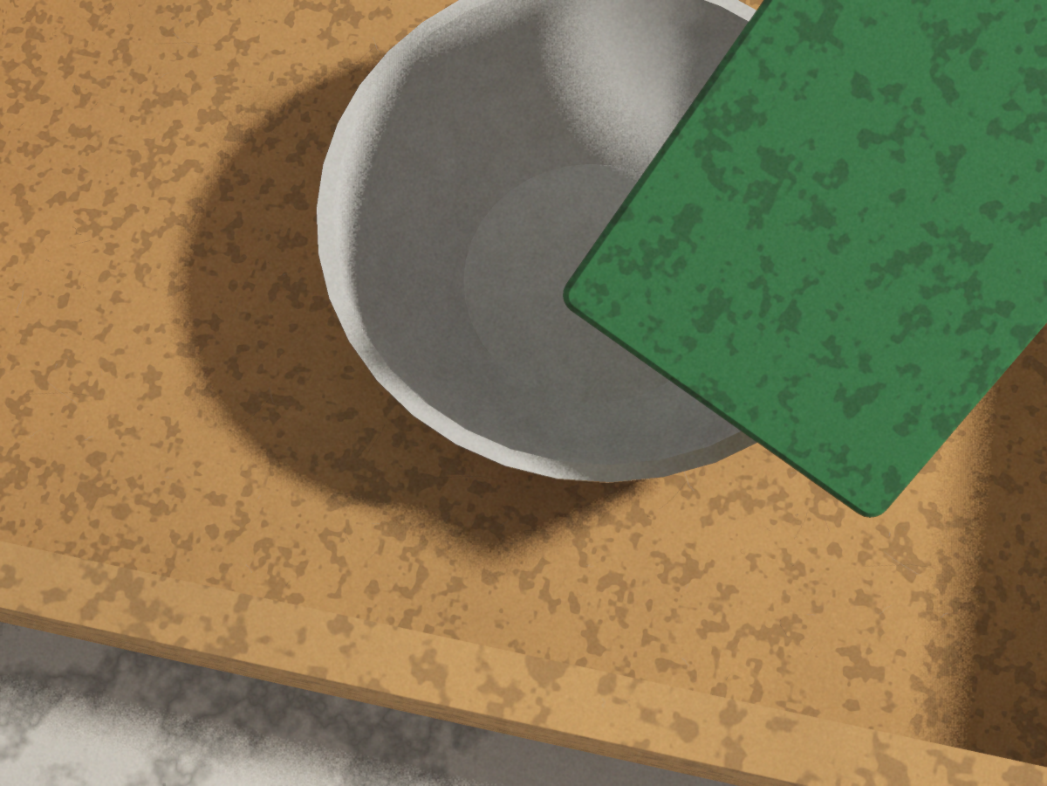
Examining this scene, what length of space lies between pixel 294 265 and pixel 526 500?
71 millimetres

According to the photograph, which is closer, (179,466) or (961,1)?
(961,1)

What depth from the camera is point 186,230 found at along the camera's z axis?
0.811ft

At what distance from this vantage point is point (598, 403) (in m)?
0.229

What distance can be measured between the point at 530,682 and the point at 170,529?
0.353 ft

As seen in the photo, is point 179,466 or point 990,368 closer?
point 990,368

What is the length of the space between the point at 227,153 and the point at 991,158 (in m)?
0.165

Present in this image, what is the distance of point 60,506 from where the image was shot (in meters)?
0.228

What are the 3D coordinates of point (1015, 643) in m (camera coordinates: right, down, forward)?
(0.093, 0.048, 0.217)

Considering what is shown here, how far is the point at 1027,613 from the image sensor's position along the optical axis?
21.9 cm

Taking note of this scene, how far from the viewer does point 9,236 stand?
0.247 m

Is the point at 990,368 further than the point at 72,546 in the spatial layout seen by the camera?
No

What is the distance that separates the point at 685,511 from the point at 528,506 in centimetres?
3.1

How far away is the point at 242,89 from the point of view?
0.258 m

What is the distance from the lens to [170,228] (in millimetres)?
247

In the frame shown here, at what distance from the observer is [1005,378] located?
0.234 m

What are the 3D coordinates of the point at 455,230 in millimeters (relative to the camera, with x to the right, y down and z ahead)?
(-14, -34, 239)

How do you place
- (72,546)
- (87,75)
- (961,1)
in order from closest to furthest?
(961,1) → (72,546) → (87,75)

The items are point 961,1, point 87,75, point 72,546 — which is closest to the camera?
point 961,1

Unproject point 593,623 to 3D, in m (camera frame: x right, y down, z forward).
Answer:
(0.013, 0.044, 0.219)

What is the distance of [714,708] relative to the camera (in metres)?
0.145

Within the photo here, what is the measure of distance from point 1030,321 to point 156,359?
167 millimetres

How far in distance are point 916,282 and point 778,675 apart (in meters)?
0.092
